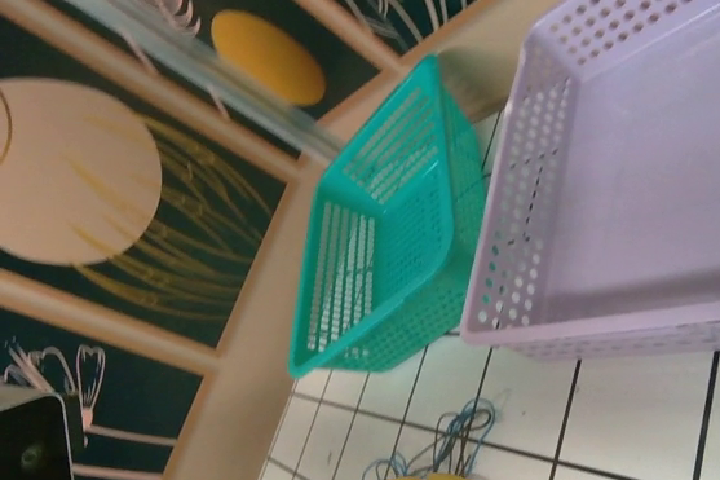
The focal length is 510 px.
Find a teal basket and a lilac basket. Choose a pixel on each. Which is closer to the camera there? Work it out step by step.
Teal basket: at (387, 219), depth ≈ 75.1 cm
Lilac basket: at (674, 170), depth ≈ 39.2 cm
Depths: 39.2 < 75.1
Answer: lilac basket
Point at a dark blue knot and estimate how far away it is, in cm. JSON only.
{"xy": [453, 437], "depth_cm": 47.0}
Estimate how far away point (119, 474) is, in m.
0.72
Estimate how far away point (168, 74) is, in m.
0.77
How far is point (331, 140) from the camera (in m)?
0.90
